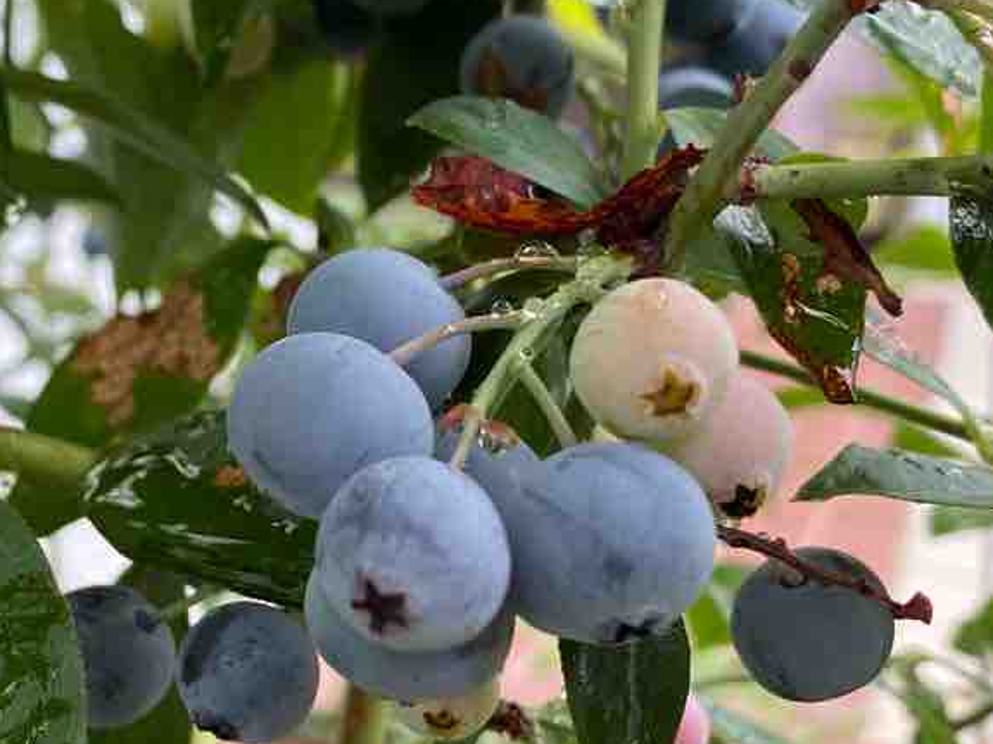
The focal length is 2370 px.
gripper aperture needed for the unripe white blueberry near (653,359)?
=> 1.2 centimetres
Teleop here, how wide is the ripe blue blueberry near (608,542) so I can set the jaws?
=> 1.6 centimetres
